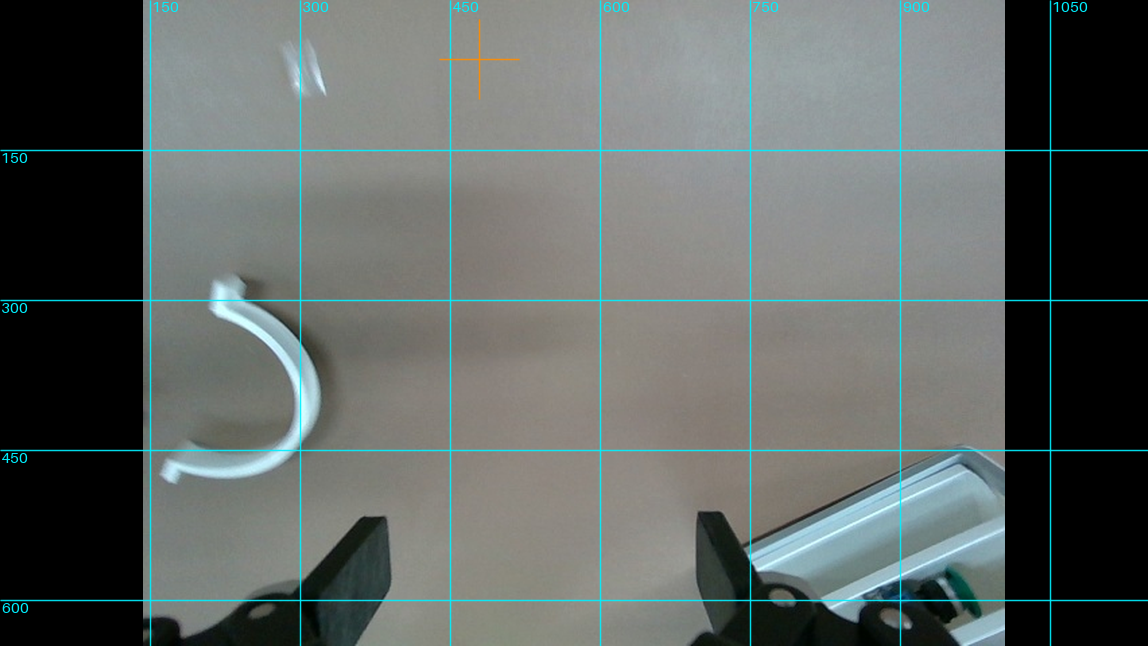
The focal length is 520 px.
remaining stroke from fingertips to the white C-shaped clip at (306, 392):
264 millimetres
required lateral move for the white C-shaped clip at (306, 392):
Left
